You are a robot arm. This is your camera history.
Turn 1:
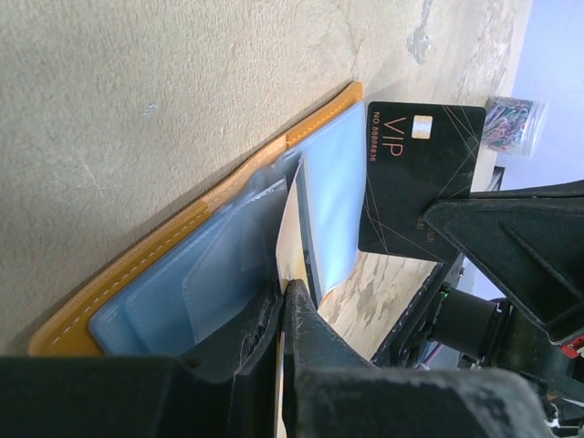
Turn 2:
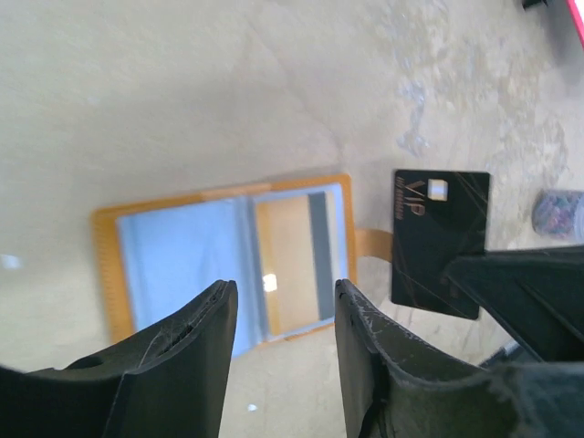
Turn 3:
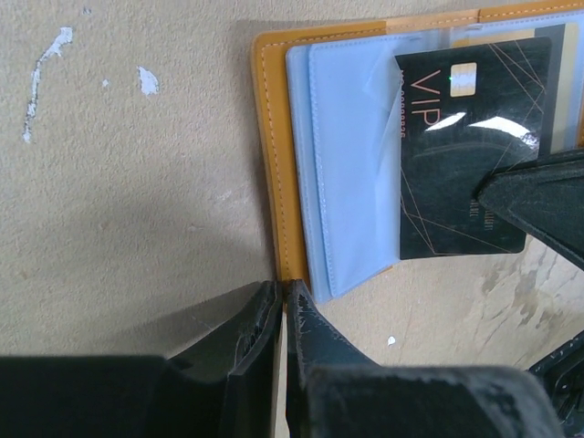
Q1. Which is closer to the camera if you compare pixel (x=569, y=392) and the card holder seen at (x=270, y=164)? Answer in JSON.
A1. {"result": "card holder seen at (x=270, y=164)"}

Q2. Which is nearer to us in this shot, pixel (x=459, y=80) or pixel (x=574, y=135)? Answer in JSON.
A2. {"result": "pixel (x=459, y=80)"}

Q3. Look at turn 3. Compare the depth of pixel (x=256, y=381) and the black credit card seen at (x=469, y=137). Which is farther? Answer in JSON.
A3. {"result": "black credit card seen at (x=469, y=137)"}

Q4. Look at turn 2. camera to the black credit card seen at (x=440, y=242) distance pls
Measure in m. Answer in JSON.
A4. {"result_m": 0.219}

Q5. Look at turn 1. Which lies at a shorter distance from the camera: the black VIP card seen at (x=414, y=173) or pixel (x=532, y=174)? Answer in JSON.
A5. {"result": "black VIP card seen at (x=414, y=173)"}

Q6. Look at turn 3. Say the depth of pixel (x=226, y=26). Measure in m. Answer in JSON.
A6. {"result_m": 0.117}

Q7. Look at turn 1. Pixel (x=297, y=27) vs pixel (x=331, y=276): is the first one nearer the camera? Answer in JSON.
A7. {"result": true}

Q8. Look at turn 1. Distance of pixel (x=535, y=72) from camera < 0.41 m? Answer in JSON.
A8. {"result": false}

